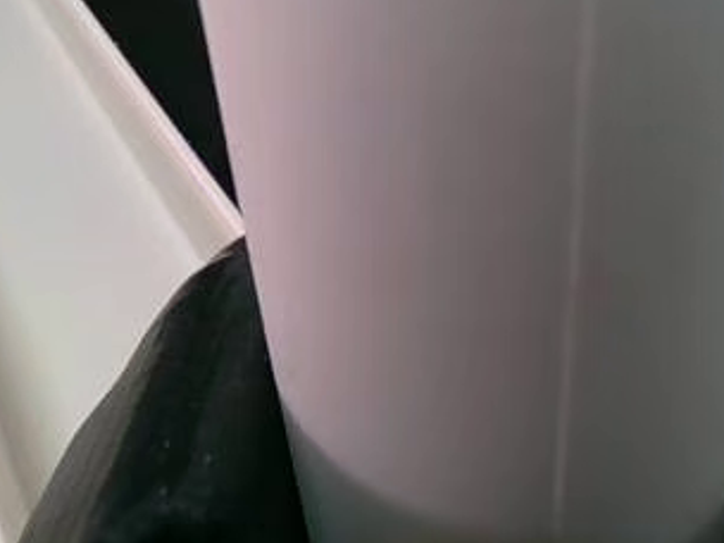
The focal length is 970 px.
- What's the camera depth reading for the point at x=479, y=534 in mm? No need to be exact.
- 62 mm
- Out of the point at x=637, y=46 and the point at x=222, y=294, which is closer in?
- The point at x=637, y=46
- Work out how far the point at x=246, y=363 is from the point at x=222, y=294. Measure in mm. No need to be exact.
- 7 mm
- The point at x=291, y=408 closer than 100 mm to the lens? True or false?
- True
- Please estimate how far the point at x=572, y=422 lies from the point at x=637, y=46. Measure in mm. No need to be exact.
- 22 mm
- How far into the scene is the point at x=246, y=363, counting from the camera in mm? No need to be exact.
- 67 mm
